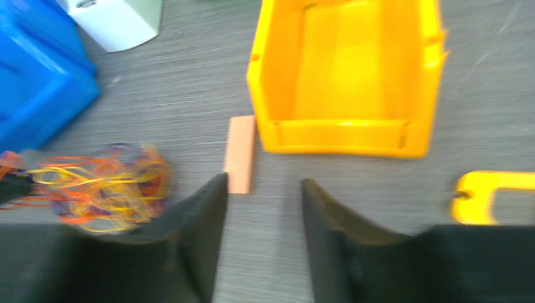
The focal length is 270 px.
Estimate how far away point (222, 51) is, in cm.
31.9
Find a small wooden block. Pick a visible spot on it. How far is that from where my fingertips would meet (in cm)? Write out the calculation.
Where the fingertips would meet: pixel (263, 183), depth ≈ 14.9 cm
Small wooden block: pixel (240, 139), depth ≈ 25.7 cm
Ahead = object depth − fingertip depth = 25.7 − 14.9 = 10.8 cm
Right of the fingertips ≈ -2.4 cm
Down from the fingertips ≈ -2.9 cm
Total distance = √(ahead² + right² + down²) = √(10.8² + (-2.4)² + (-2.9)²) = 11.4 cm
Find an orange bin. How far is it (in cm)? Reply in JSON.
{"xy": [348, 56], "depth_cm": 25.7}
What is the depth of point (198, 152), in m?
0.285
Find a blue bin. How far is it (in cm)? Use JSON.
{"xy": [49, 88], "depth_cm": 31.9}
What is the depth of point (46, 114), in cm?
33.4
